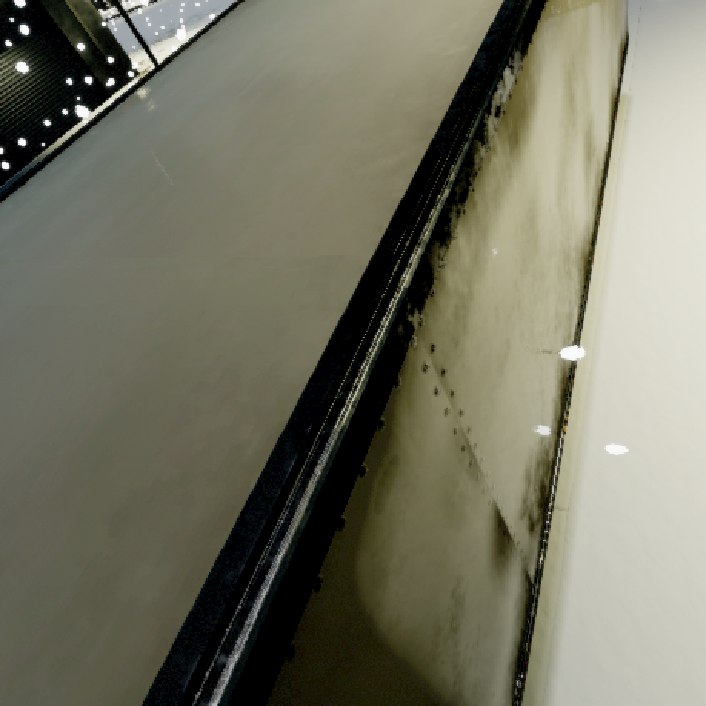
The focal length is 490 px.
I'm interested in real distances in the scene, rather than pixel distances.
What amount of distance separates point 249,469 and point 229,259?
730 millimetres

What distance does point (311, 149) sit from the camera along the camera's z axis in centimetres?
171

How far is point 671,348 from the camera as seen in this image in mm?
4695

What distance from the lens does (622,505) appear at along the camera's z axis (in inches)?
160

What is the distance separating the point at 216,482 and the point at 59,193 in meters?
2.23

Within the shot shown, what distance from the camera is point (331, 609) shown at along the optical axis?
1066 mm

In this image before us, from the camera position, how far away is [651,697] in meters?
3.34

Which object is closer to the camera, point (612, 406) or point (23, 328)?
point (23, 328)

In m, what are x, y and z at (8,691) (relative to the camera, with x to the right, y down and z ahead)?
(-0.56, 0.55, 0.86)

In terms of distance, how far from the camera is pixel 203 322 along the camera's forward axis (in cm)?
130

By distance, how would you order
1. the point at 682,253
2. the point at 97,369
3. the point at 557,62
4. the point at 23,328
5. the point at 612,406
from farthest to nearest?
the point at 682,253, the point at 612,406, the point at 557,62, the point at 23,328, the point at 97,369

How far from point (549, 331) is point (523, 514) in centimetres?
108

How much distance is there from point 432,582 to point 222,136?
1.95m

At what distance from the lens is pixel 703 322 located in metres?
4.71

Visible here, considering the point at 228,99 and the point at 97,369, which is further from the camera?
the point at 228,99

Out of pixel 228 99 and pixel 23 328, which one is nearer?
pixel 23 328

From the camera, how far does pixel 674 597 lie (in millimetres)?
3591

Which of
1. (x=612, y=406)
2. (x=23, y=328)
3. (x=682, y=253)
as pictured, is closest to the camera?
(x=23, y=328)

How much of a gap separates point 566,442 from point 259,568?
4220 mm

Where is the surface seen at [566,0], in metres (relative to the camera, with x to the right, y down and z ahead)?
(1.27, -2.10, 2.74)

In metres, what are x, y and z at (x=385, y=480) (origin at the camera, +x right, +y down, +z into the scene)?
(0.08, 0.31, 1.23)

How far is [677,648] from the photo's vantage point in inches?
135

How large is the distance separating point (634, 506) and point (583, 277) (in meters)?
1.94
